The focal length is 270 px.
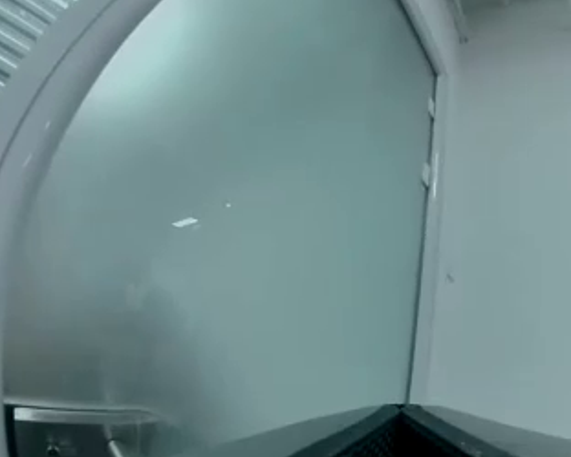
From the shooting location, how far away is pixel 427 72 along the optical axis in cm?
101.5

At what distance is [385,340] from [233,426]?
1.460 ft

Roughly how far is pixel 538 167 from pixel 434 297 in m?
0.73

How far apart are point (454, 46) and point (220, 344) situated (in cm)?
179.2

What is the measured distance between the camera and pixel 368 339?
0.59 metres

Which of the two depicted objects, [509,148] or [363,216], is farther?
[509,148]

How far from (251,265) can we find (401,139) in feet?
2.08

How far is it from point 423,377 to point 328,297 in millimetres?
504

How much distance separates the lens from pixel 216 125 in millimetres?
395

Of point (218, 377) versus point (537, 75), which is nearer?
point (218, 377)

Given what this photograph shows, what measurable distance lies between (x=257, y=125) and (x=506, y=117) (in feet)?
4.05

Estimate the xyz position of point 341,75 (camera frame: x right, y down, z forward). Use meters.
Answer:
(0.104, -0.345, 0.593)

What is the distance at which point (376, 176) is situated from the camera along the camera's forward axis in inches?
26.33

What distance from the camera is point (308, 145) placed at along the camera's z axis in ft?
1.68

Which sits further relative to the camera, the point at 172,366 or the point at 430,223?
the point at 430,223

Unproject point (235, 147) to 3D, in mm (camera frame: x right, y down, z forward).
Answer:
(-74, -115, 413)

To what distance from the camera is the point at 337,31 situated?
59.1cm

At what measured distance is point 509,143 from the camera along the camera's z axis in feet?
3.09

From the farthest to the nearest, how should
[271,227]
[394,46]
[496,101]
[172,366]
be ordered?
[496,101] → [394,46] → [271,227] → [172,366]

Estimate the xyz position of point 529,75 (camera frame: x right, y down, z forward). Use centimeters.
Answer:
(113.7, -86.6, 98.0)

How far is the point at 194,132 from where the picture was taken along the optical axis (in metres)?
0.37

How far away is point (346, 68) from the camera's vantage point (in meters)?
0.61

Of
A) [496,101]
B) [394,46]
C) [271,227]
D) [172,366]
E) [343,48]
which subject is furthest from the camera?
[496,101]
